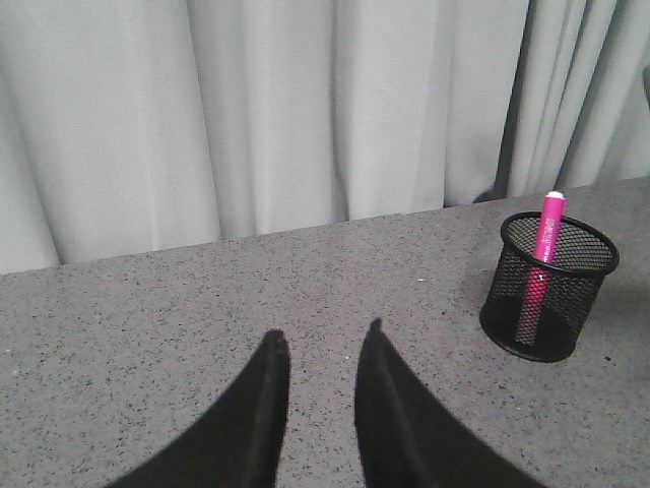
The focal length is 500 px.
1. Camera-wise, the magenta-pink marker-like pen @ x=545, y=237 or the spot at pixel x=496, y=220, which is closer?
magenta-pink marker-like pen @ x=545, y=237
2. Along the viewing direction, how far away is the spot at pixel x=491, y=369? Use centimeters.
40.9
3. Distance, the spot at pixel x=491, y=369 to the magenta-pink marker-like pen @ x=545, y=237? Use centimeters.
11.8
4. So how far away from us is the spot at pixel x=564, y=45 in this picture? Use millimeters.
592
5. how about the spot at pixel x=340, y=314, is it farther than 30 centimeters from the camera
yes
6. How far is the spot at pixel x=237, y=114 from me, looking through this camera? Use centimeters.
50.5
